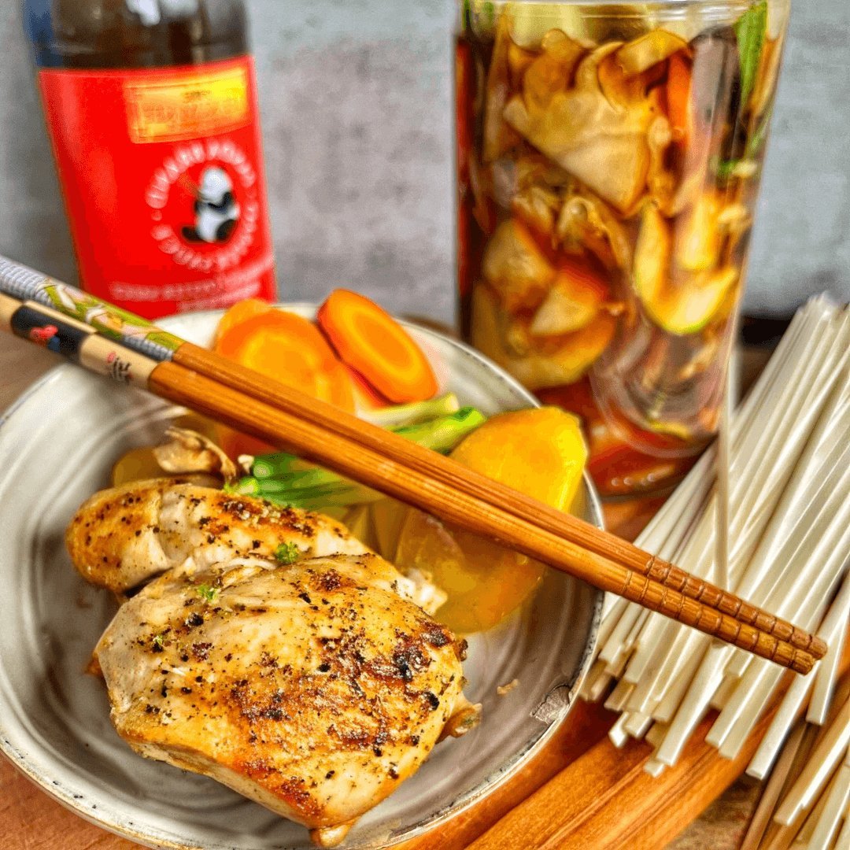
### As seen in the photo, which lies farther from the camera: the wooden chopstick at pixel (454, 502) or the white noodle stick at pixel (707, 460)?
the white noodle stick

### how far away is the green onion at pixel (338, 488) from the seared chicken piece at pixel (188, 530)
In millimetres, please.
59 mm

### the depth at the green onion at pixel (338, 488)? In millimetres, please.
325 mm

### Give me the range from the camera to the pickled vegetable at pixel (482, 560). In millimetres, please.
299 mm

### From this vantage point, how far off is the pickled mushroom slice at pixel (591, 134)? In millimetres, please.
300 mm

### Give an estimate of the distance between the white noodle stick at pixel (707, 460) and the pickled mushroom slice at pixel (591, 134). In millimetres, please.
108 mm

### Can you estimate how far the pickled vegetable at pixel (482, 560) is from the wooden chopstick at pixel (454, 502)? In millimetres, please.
22 mm

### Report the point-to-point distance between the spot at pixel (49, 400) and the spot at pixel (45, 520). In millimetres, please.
32 mm

